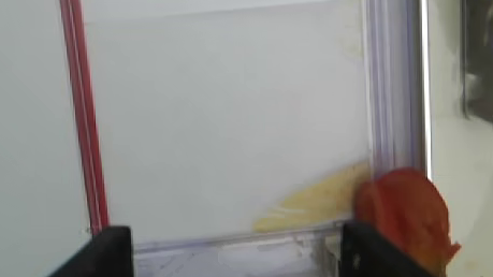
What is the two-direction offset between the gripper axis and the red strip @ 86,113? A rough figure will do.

8 cm left, 2 cm down

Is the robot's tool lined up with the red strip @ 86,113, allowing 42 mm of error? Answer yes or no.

no

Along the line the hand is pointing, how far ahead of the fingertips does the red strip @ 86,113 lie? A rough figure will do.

17 cm

